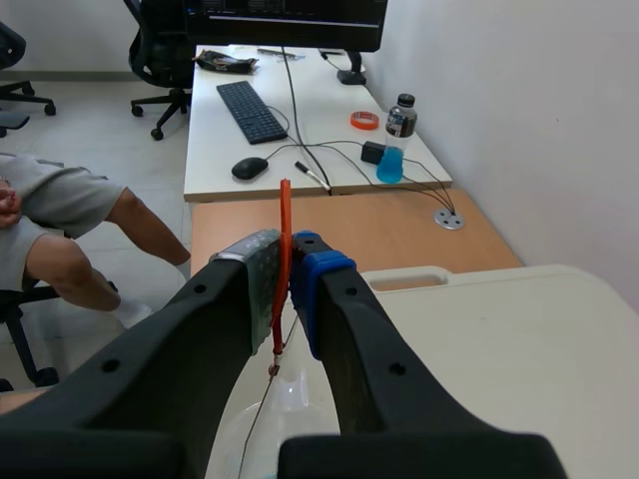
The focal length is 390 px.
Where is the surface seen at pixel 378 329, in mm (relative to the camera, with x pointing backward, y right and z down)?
(-77, 10, 18)

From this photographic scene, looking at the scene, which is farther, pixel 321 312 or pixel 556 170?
pixel 556 170

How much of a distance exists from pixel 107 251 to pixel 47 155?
2.851ft

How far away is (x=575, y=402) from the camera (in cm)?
38.7

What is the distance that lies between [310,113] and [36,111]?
2161 mm

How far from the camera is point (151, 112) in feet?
8.29

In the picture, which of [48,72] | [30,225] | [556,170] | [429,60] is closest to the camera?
[556,170]

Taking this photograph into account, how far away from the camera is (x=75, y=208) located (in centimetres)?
112.3

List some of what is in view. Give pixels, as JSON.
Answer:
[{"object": "handle", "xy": [285, 215]}]

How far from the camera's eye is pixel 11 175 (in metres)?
1.05

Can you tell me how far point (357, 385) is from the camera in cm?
6.9

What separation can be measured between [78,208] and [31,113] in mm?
1816

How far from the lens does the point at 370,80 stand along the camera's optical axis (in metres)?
1.55

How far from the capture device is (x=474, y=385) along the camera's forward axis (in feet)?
1.29

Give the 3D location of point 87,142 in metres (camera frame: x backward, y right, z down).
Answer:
(-2.213, -1.365, -0.546)

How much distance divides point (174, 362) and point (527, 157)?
2.893 ft

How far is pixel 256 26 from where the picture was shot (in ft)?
3.80

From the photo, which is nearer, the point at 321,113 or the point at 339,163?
the point at 339,163
